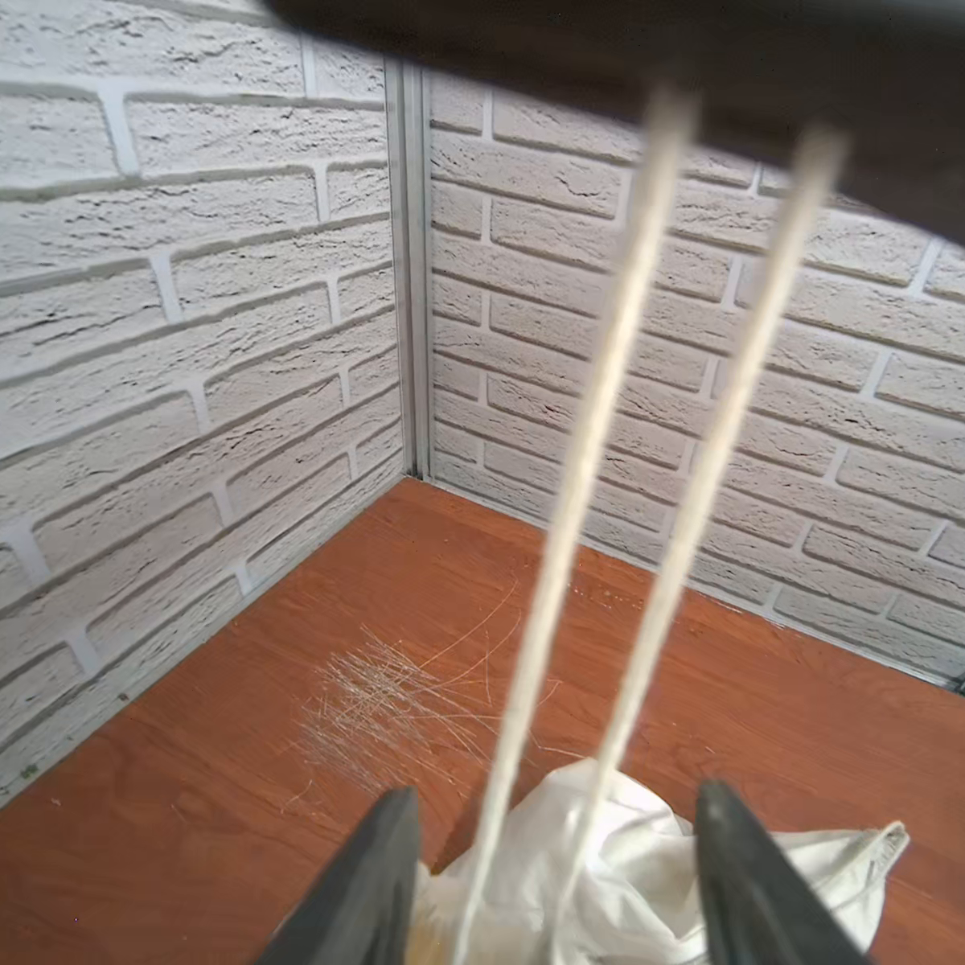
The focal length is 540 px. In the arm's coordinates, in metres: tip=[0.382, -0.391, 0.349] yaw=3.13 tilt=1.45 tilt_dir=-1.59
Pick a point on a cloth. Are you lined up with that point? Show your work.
Cloth: pixel (634, 916)
Where the gripper would land, going straight down: below the picture
Offset right in the picture ≈ 0.058 m
Offset up in the picture ≈ 0.075 m
Picture right, in the arm's axes = (cos(yaw), sin(yaw)) = (cos(3.13), sin(3.13)) = (-1.000, 0.012)
Picture up, in the arm's axes = (-sin(yaw), cos(yaw)) = (-0.012, -1.000)
Move = offset right · picture right + offset up · picture up = 0.058 · (-1.000, 0.012) + 0.075 · (-0.012, -1.000) = (-0.059, -0.074) m
Target = tip + move = (0.382, -0.391) + (-0.059, -0.074) = (0.323, -0.465) m
Distance to move = √((-0.059)² + (-0.074)²) = 0.095 m
Lined up (within 0.02 m)? 0.095 ≥ 0.02, so no
